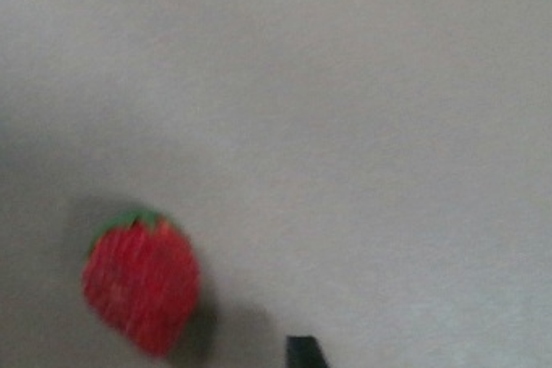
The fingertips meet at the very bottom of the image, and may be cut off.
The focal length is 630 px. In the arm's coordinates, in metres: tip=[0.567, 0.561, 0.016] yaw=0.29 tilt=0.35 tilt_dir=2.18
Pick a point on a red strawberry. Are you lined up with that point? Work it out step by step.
Red strawberry: at (141, 266)
Going straight down, the gripper lands at: (149, 357)
Gap right in the image: about -0.001 m
Gap up in the image: about 0.025 m
Image right, in the arm's axes = (cos(yaw), sin(yaw)) = (cos(0.29), sin(0.29)) = (0.958, 0.286)
Image up, in the arm's axes = (-sin(yaw), cos(yaw)) = (-0.286, 0.958)
Move = gap right * image right + gap up * image up = -0.001 * (0.958, 0.286) + 0.025 * (-0.286, 0.958) = (-0.008, 0.024) m
New position = tip + move = (0.567, 0.561) + (-0.008, 0.024) = (0.559, 0.585) m
Distance to move = sqrt((-0.008)^2 + 0.024^2) = 0.025 m
Lined up (within 0.02 m)? 0.025 >= 0.02, so no
